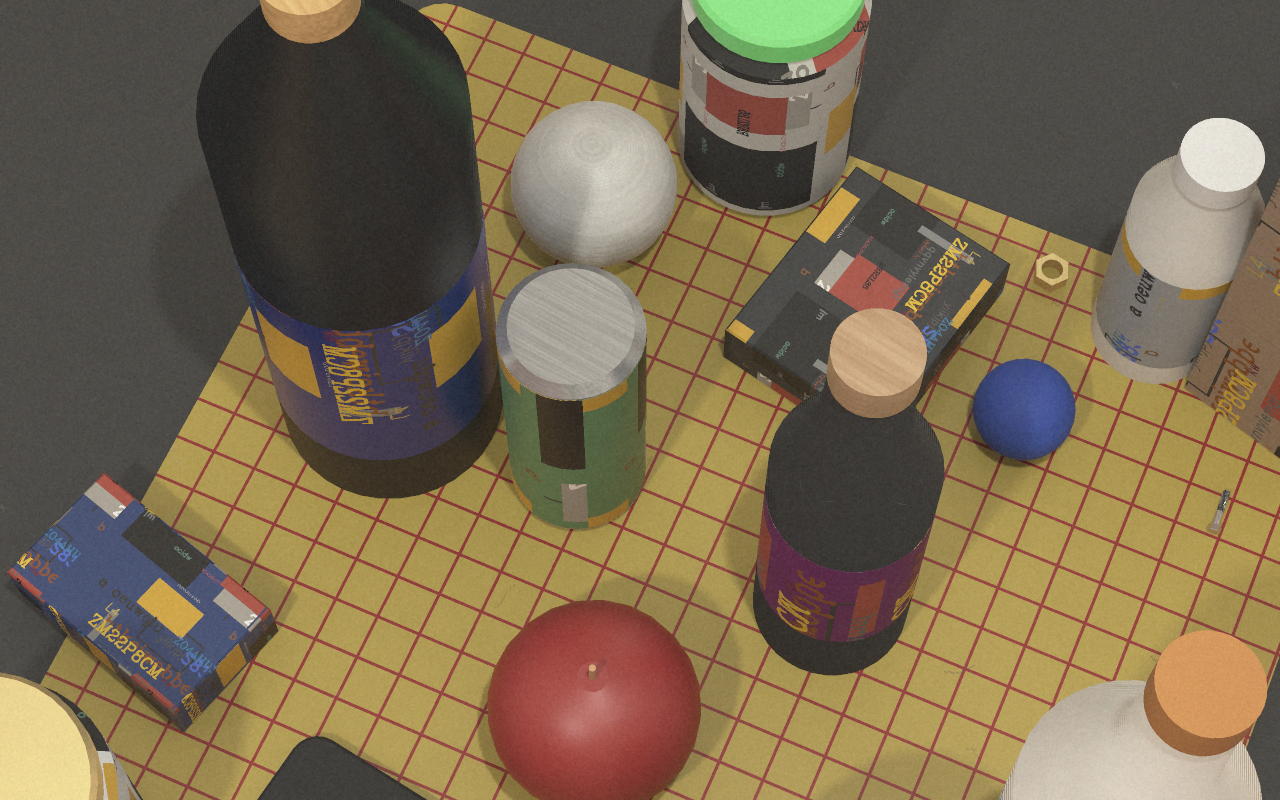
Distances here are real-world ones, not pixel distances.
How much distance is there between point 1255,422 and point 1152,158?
131 mm

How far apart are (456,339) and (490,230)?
6.12 inches

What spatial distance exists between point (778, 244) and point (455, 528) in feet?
0.589

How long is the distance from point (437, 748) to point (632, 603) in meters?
0.094

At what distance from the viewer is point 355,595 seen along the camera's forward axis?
1.048 metres

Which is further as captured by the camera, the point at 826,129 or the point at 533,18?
the point at 533,18

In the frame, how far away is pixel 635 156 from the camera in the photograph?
41.53 inches

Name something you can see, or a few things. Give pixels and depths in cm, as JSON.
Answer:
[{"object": "bottle", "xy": [1179, 253], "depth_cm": 98.9}, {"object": "bolt", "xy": [1219, 514], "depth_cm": 105.7}]

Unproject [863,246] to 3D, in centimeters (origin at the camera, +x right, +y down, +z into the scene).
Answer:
(8.9, -6.1, 107.9)

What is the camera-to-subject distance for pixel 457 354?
97.5cm

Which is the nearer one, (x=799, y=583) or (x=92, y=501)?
(x=799, y=583)

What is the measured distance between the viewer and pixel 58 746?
0.898 m

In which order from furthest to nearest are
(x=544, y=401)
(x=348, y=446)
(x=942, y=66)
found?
(x=942, y=66) > (x=348, y=446) > (x=544, y=401)

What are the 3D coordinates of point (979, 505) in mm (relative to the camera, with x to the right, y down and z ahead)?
(133, 41, 1063)

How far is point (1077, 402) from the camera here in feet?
3.546

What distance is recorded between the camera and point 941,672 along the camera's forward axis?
40.76 inches

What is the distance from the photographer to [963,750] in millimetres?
1023

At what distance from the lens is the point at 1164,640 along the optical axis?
104.1cm
